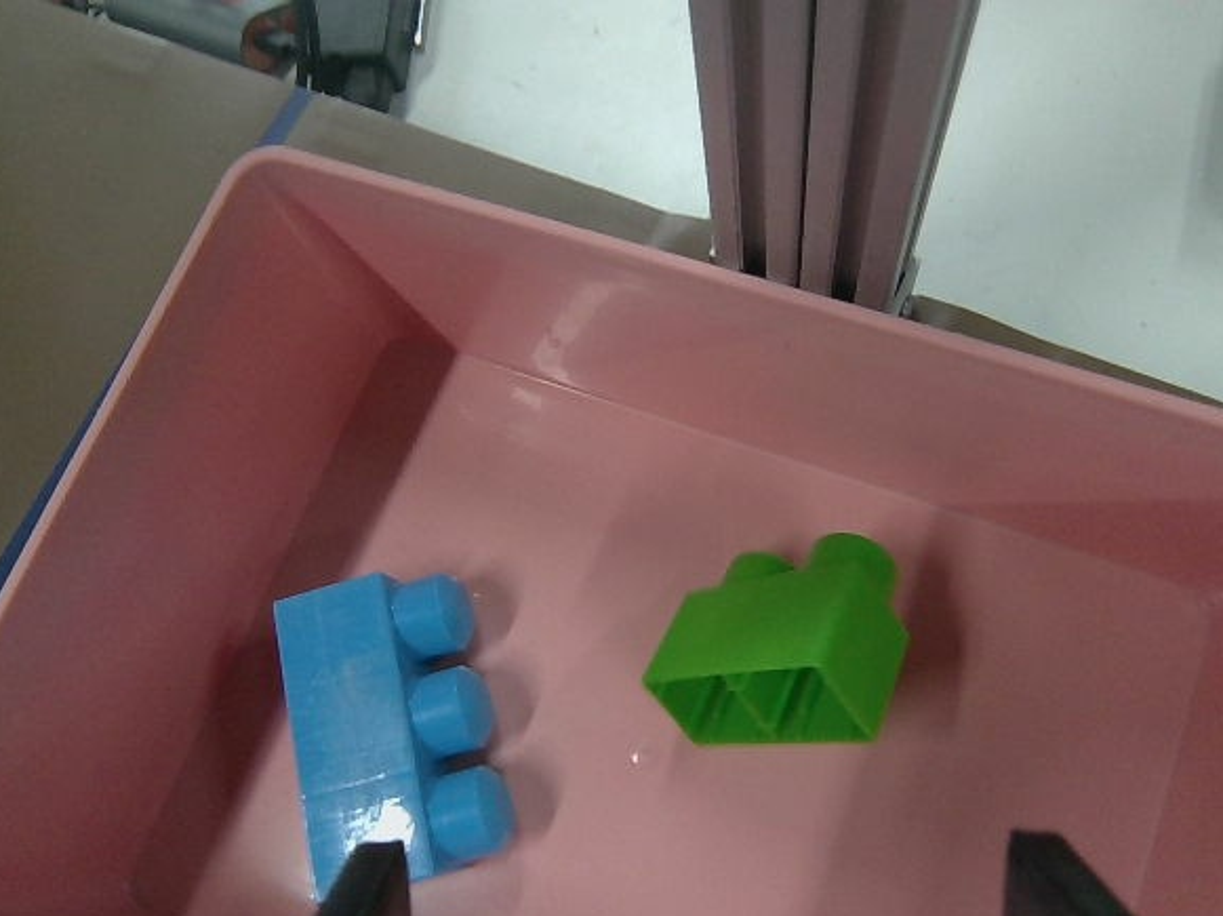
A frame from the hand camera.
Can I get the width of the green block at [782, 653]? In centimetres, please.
My estimate is 7.3 cm.
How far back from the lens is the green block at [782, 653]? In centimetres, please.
26.7 cm from the camera.
